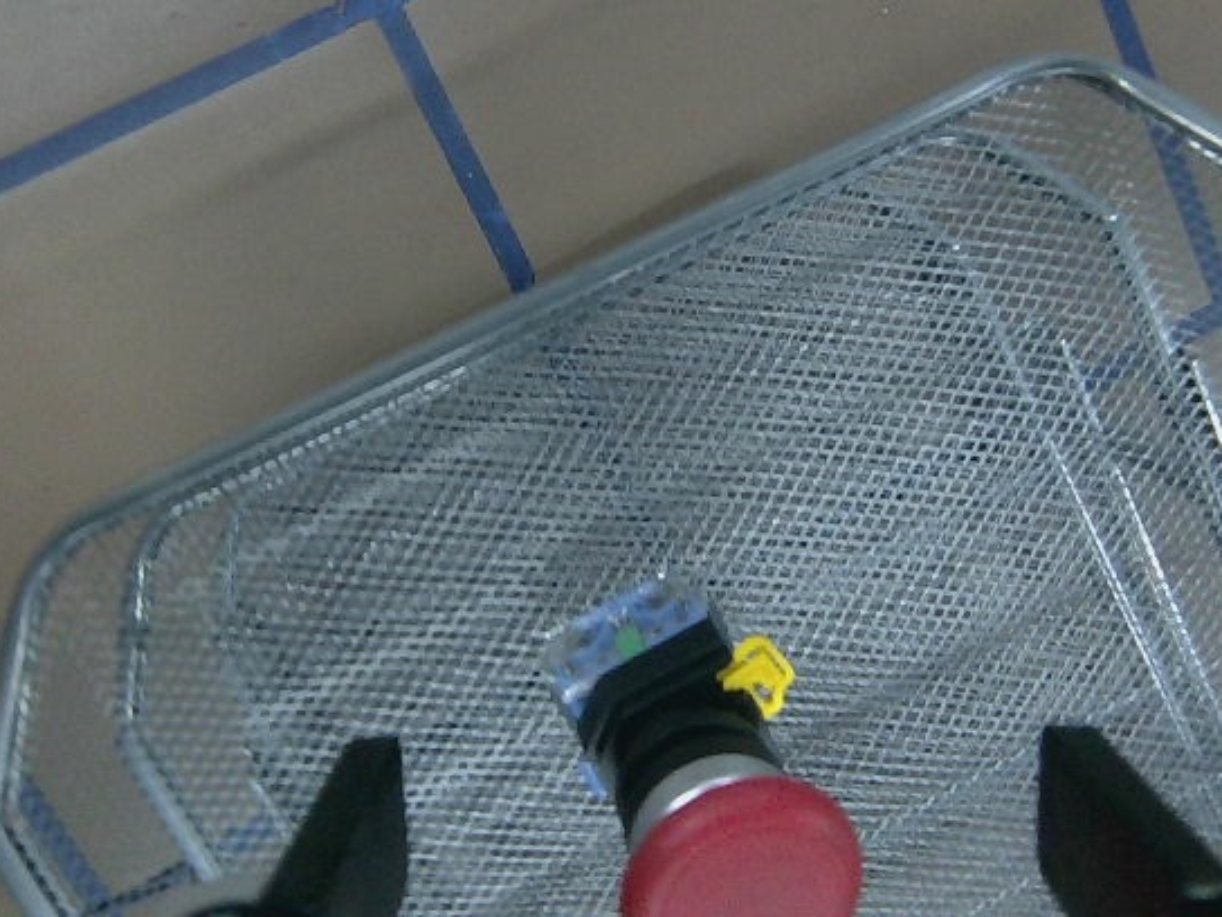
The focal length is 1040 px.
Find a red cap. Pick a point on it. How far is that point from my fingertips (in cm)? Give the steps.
Where the fingertips would meet: pixel (716, 756), depth ≈ 16.0 cm
Red cap: pixel (760, 848), depth ≈ 20.6 cm
Ahead = object depth - fingertip depth = 20.6 - 16.0 = 4.6 cm
Right of the fingertips ≈ 1.2 cm
Down from the fingertips ≈ 3.4 cm
Distance = √(ahead² + right² + down²) = √(4.6² + 1.2² + 3.4²) = 5.8 cm
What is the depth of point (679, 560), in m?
0.364
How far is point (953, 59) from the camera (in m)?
0.378
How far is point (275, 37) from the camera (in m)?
0.344
